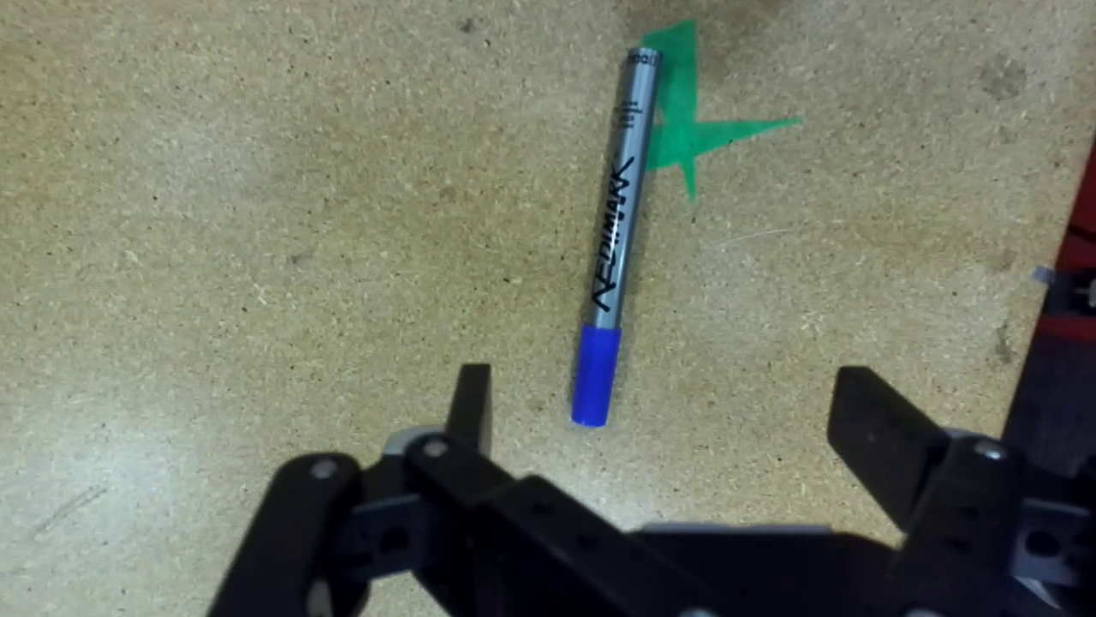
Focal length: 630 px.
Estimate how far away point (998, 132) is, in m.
0.288
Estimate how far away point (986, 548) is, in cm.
8.4
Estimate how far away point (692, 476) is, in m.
0.312
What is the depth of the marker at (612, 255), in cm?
27.8
